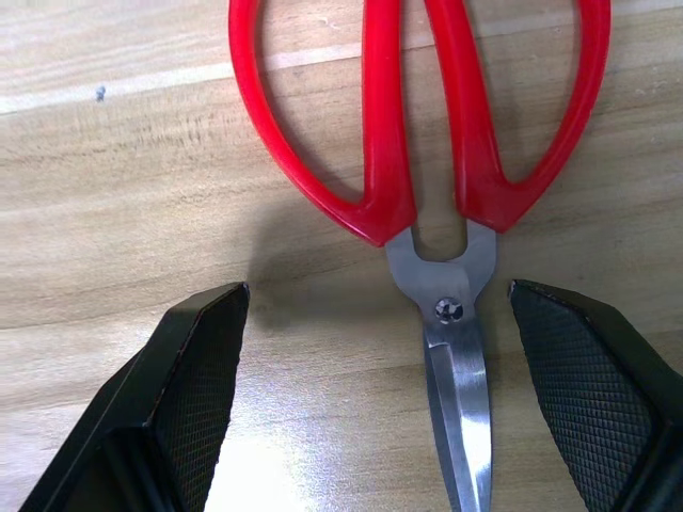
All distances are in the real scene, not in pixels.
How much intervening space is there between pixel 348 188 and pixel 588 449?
0.244 feet

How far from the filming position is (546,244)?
105mm

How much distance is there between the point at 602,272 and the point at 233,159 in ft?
0.32

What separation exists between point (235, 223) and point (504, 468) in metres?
0.09

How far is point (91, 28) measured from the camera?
0.11 m

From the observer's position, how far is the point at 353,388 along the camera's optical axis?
106mm

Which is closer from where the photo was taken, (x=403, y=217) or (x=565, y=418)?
(x=565, y=418)

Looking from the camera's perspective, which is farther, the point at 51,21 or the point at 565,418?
the point at 51,21

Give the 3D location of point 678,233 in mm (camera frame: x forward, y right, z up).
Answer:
(103, 84, 6)

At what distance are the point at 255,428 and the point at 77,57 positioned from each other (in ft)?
0.36

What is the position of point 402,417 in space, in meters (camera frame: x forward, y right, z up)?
(0.105, 0.015, -0.040)

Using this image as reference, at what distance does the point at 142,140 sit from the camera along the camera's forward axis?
4.37 inches

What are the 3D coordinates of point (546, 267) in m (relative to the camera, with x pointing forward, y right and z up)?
(0.104, 0.051, -0.002)

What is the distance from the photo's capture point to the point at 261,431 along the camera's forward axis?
10.7cm

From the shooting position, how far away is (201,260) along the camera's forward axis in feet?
0.36

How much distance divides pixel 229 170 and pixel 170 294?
36 millimetres

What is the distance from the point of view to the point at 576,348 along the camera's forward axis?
0.244 feet

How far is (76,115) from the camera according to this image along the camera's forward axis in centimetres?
11.2

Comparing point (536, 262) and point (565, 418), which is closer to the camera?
point (565, 418)

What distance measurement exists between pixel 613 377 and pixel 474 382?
3.7cm

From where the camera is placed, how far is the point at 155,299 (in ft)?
0.36
